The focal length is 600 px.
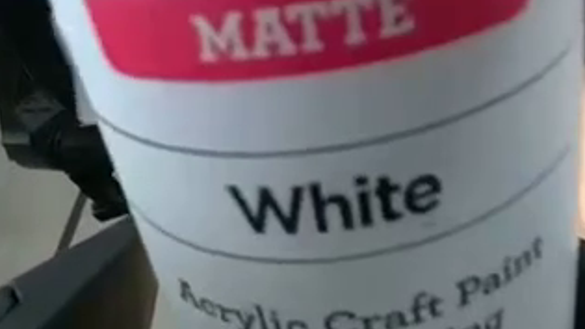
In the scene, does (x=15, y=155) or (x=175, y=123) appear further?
(x=15, y=155)

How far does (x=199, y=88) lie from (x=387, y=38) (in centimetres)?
1.6

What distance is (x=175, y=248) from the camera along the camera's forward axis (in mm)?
61

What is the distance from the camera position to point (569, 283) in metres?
0.07

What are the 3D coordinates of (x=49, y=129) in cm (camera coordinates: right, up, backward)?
(-26.2, 3.8, -63.7)

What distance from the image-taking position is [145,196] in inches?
2.37

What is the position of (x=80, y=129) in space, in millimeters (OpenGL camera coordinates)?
(-238, 40, -667)

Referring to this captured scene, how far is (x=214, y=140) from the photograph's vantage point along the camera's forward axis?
0.168 ft

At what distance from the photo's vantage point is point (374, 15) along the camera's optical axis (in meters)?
0.04

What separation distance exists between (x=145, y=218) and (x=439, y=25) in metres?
0.04

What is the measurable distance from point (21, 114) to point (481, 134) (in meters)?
0.66

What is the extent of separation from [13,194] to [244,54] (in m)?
2.93

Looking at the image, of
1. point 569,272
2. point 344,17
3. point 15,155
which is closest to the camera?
point 344,17

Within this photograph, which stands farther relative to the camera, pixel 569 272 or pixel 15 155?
pixel 15 155

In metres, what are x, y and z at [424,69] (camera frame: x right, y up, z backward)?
(0.010, 0.008, -0.048)

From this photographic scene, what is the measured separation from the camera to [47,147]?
64.3 centimetres

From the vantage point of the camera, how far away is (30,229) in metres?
2.42

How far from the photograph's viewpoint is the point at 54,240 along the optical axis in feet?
7.51

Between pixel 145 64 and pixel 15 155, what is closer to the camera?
pixel 145 64

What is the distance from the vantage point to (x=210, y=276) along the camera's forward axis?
0.06m

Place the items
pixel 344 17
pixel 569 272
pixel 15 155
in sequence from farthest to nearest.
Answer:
1. pixel 15 155
2. pixel 569 272
3. pixel 344 17

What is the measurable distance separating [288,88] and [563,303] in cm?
4.4
